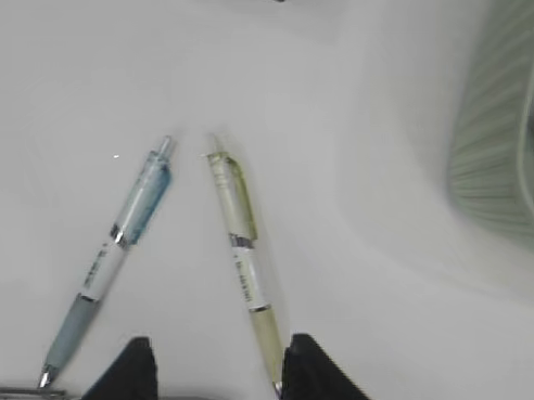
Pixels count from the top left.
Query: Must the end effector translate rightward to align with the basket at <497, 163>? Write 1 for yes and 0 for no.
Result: 1
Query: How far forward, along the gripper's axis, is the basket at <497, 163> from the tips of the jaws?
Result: 9.8 centimeters
